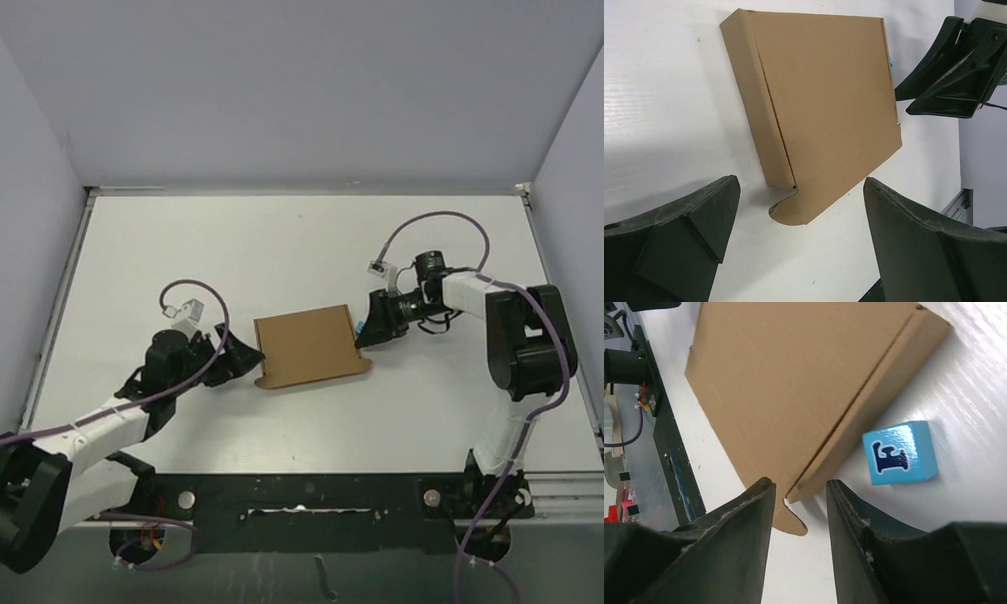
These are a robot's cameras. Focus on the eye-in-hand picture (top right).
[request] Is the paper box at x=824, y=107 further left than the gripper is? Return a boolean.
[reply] False
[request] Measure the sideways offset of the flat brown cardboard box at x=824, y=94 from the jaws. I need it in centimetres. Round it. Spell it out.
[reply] Right by two centimetres.
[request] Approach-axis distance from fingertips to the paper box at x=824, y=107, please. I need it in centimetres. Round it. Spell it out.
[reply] Nine centimetres.
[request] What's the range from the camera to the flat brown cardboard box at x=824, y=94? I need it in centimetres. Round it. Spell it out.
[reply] Twenty-two centimetres.
